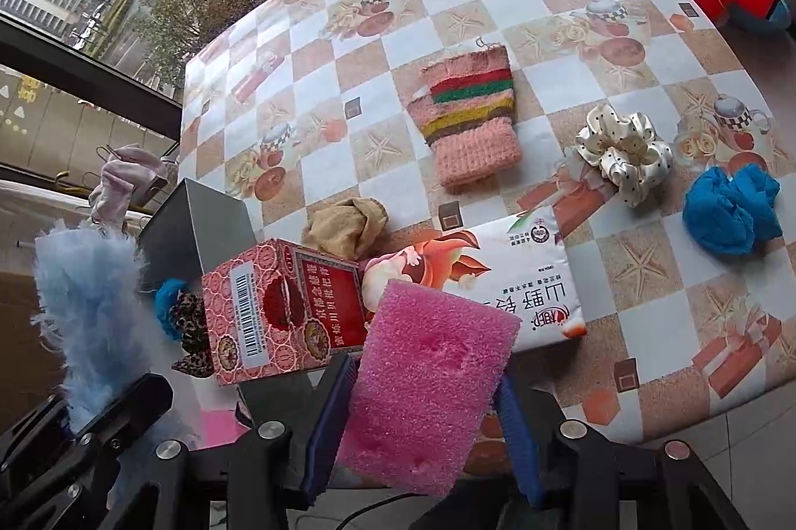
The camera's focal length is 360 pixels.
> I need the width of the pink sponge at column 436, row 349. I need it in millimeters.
41 millimeters
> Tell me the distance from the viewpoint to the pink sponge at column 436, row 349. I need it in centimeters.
11 centimeters
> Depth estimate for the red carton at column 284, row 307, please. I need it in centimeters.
19 centimeters
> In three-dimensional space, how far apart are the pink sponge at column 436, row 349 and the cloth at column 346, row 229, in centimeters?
21 centimeters
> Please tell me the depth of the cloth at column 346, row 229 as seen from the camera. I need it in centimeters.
29 centimeters
